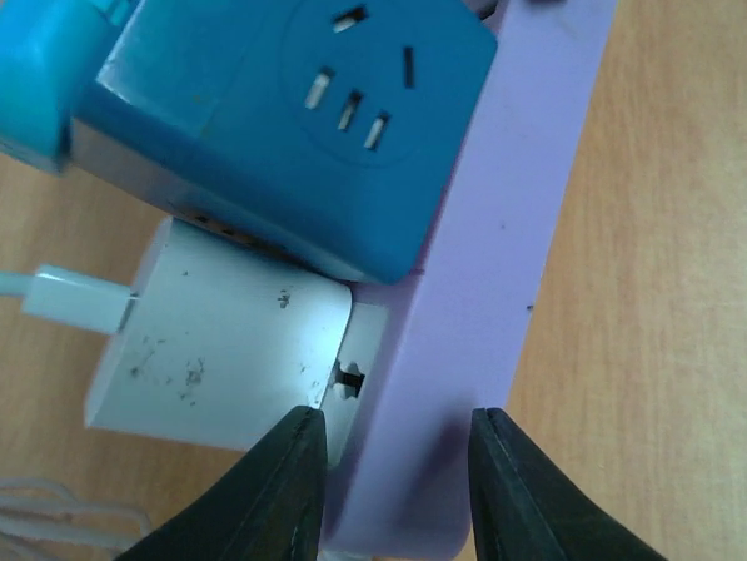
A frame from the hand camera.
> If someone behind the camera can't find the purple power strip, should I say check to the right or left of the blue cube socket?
Right
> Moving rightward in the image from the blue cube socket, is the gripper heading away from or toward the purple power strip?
Toward
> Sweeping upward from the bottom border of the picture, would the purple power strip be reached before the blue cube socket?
Yes
